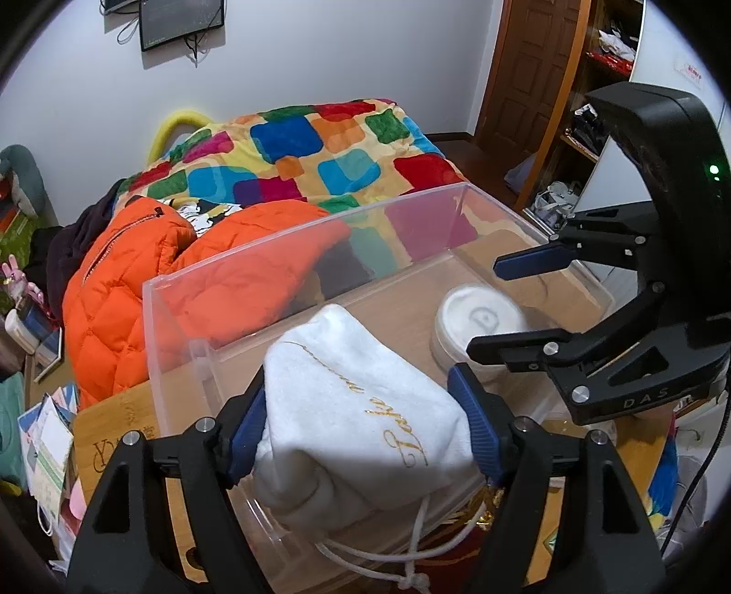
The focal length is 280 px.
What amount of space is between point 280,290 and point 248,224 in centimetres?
13.8

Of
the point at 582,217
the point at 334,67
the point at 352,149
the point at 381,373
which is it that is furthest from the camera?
the point at 334,67

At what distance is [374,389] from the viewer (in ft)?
0.296

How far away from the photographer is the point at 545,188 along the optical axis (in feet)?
4.074

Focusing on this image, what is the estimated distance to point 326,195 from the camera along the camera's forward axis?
0.562 meters

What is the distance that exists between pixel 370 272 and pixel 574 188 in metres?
1.666

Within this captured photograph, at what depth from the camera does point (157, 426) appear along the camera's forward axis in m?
0.138

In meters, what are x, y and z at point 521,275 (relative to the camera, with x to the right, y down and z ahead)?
(0.104, -0.013, 0.168)

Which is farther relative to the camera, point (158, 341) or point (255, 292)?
point (255, 292)

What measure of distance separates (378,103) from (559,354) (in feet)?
2.496

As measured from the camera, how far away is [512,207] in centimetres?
150.4

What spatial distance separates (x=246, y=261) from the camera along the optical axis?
5.96 inches

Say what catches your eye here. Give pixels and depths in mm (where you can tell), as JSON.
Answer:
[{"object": "clear bin", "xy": [292, 273]}, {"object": "white pouch", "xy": [357, 389], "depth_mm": 88}, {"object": "bed", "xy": [319, 136], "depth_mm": 591}, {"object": "wooden counter", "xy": [119, 430]}]

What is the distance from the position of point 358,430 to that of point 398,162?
1.962ft

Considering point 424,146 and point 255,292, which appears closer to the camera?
point 255,292

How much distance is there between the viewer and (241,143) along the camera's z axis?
1.863ft

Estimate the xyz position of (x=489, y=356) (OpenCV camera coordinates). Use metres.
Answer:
(0.062, 0.031, 0.130)

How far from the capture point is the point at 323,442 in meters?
0.069
